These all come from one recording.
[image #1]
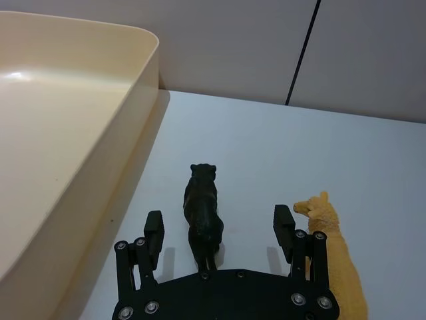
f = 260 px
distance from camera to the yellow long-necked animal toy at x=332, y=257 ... 15 cm
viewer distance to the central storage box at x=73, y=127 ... 31 cm
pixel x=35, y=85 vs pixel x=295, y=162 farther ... Pixel x=35, y=85
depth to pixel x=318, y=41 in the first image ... 32 cm
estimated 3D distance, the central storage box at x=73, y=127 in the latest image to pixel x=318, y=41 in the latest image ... 31 cm
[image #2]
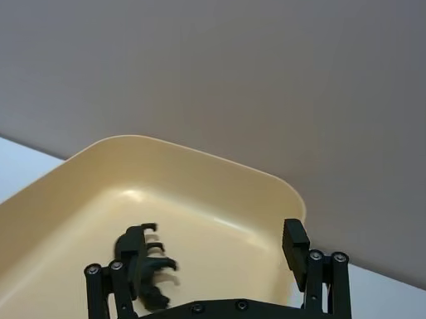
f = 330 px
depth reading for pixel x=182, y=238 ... 37 cm
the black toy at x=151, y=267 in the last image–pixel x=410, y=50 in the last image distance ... 29 cm
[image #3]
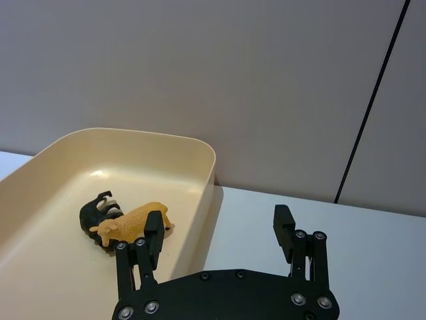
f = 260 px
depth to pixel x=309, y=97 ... 31 cm
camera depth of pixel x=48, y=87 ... 39 cm
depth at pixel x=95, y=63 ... 34 cm
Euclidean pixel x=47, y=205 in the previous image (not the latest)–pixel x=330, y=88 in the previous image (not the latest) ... 29 cm
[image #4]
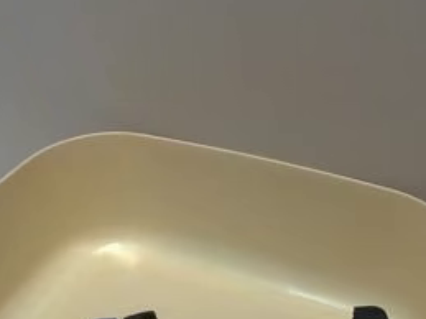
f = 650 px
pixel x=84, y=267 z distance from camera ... 40 cm
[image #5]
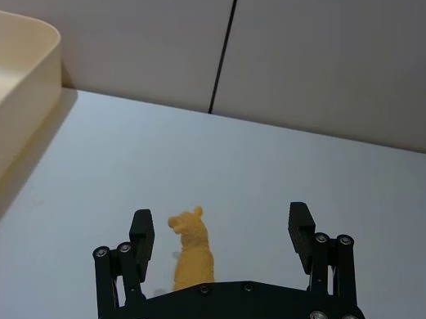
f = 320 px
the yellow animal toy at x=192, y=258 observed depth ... 21 cm
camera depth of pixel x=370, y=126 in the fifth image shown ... 44 cm
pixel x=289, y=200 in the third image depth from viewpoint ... 39 cm
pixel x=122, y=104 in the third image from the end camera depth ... 38 cm
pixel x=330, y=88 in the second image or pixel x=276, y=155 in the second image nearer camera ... Pixel x=330, y=88 in the second image
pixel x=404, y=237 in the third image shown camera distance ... 34 cm
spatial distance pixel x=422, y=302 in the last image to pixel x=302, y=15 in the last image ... 30 cm
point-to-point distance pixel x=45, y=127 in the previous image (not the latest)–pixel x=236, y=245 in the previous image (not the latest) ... 14 cm
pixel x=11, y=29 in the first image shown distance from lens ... 33 cm
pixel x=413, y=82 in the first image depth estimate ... 34 cm
